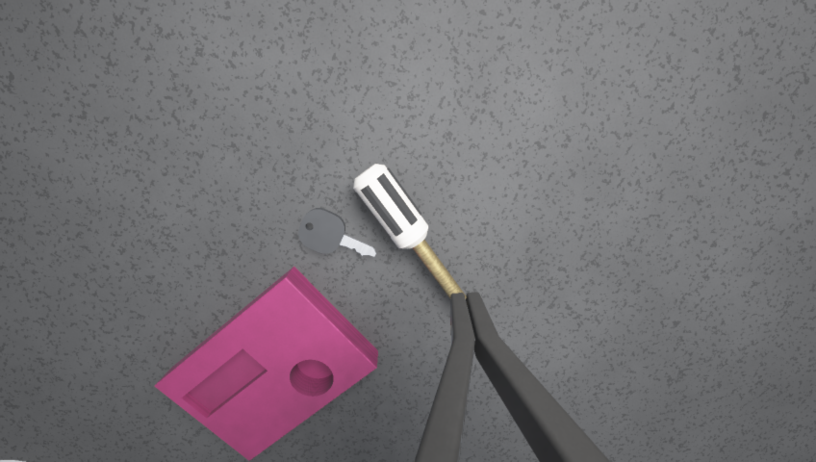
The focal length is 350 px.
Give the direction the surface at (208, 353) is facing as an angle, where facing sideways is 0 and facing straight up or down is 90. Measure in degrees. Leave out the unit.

90

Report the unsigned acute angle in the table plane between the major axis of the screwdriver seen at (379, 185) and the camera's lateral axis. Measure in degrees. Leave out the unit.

55

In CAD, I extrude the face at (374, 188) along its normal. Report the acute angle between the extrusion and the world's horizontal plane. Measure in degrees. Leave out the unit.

82

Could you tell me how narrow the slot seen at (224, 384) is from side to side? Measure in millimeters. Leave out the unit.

18

